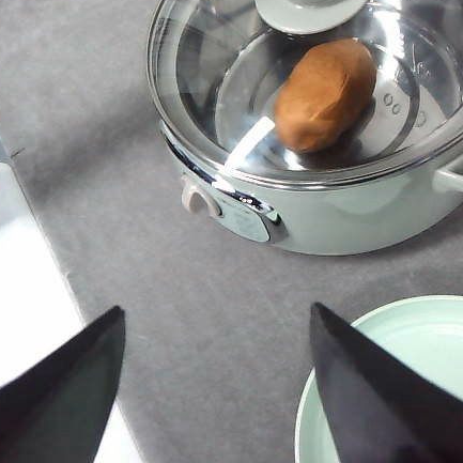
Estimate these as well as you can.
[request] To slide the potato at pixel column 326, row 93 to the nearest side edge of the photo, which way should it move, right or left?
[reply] Right
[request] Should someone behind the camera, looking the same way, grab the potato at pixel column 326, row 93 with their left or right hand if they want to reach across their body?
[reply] Left
